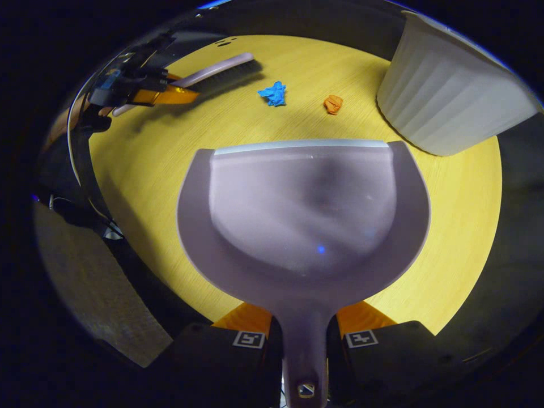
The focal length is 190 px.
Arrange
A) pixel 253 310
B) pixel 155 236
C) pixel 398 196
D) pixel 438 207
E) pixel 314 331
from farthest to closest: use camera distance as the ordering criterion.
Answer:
1. pixel 155 236
2. pixel 438 207
3. pixel 398 196
4. pixel 253 310
5. pixel 314 331

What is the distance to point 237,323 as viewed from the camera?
8.2 cm

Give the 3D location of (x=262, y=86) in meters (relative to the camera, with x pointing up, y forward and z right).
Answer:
(0.243, 0.267, -0.028)

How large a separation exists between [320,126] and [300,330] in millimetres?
268

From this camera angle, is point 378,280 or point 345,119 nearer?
point 378,280

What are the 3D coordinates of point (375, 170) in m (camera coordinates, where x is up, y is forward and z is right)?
(0.037, 0.151, 0.099)

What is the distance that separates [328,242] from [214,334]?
122 millimetres

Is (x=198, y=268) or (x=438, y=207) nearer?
(x=198, y=268)

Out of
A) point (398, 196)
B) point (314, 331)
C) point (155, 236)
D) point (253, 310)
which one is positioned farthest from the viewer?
point (155, 236)

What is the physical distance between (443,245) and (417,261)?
0.192ft

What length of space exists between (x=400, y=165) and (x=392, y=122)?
13.5cm

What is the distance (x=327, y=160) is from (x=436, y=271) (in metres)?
0.24

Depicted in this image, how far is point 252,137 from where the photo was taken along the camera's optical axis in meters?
0.24

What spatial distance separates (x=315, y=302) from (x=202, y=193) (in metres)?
0.15

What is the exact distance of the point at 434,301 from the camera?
0.15 metres

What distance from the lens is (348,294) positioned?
10.2cm

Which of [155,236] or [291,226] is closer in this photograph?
[291,226]

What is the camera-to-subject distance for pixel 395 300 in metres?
0.17

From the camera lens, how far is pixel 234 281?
0.415 ft

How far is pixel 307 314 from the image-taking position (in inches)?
3.62

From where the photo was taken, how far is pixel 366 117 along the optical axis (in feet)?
0.74

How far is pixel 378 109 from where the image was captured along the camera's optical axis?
0.745 feet

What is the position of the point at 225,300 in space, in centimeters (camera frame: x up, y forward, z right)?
(-14.2, 20.4, -6.8)
